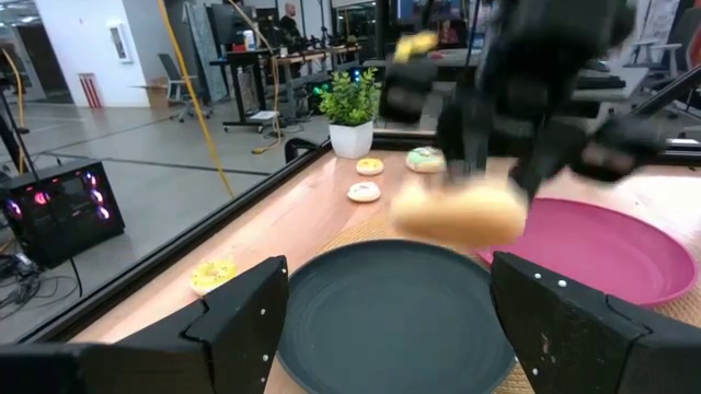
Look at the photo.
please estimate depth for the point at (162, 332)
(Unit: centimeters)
6.1cm
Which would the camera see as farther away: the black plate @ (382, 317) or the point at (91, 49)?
The point at (91, 49)
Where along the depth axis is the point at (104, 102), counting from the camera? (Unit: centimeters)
539.5cm
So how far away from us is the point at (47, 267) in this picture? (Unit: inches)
82.0in
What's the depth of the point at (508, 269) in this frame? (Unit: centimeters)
9.3cm
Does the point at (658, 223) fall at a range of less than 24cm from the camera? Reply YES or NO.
NO
